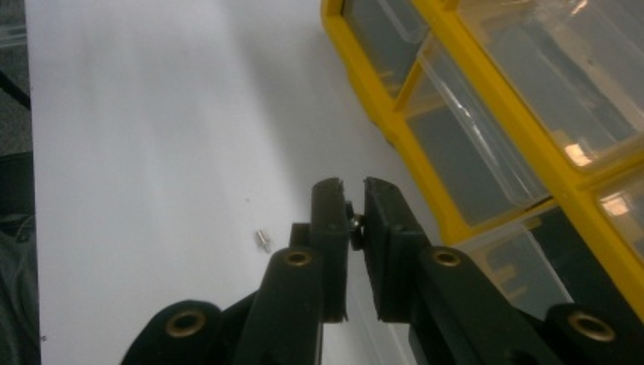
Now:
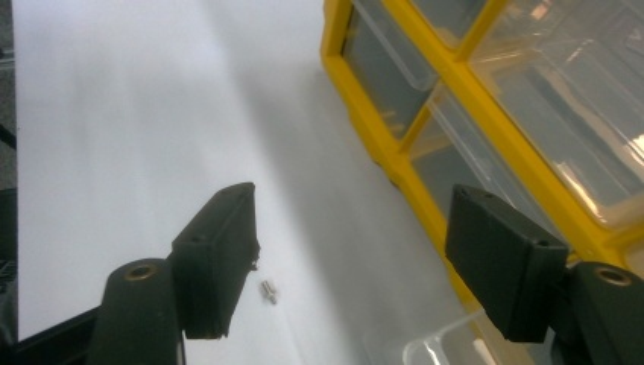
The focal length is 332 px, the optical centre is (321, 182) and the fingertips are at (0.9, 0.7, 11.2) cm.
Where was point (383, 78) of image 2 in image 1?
[380, 36]
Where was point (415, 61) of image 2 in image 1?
[407, 13]
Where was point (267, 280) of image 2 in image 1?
[261, 229]
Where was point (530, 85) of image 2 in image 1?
[527, 38]
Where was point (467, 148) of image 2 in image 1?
[455, 99]
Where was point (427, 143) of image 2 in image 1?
[423, 102]
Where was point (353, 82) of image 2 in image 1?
[352, 43]
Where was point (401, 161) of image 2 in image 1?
[396, 120]
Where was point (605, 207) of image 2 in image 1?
[584, 152]
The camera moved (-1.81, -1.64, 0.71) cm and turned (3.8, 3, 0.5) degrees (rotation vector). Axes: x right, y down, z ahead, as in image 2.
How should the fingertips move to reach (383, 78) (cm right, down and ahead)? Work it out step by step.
In image 1: (380, 36)
Lens distortion: small
Corrected for the turn = (380, 36) rotated by (-3.8, -3, -0.5) degrees = (360, 62)
Parallax in x = 360 - 383 = -23 px
Pixels from centre = 360 - 321 = 39 px
Depth = (focal length * move right - pixels from centre * move ahead) / parallax = (332 * (-1.81) - 39 * 0.71) / (-23) = (-600.92 - 27.69) / (-23) = -628.61 / (-23) = 27.3 cm
Right of the camera = (x - centre x) * depth / focal length = (383 - 321) * 27.3 / 332 = 5.1 cm
Down from the camera = (y - centre y) * depth / focal length = (78 - 182) * 27.3 / 332 = -8.6 cm
From the fingertips = (right, down, depth) - fingertips = (5.1, -8.6, 27.3) - (0.9, 0.7, 11.2) = (4.2, -9.3, 16.1) cm
If I closed now, would that point be between the fingertips? no
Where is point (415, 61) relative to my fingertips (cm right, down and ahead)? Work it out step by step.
In image 1: (407, 13)
Lens distortion: small
Corrected for the turn = (407, 13) rotated by (-3.8, -3, -0.5) degrees = (385, 41)
Parallax in x = 385 - 415 = -30 px
Pixels from centre = 385 - 321 = 64 px
Depth = (focal length * move right - pixels from centre * move ahead) / parallax = (332 * (-1.81) - 64 * 0.71) / (-30) = (-600.92 - 45.44) / (-30) = -646.36 / (-30) = 21.5 cm
Right of the camera = (x - centre x) * depth / focal length = (415 - 321) * 21.5 / 332 = 6.1 cm
Down from the camera = (y - centre y) * depth / focal length = (61 - 182) * 21.5 / 332 = -7.8 cm
From the fingertips = (right, down, depth) - fingertips = (6.1, -7.8, 21.5) - (0.9, 0.7, 11.2) = (5.2, -8.5, 10.3) cm
If I closed now, would that point be between the fingertips? no
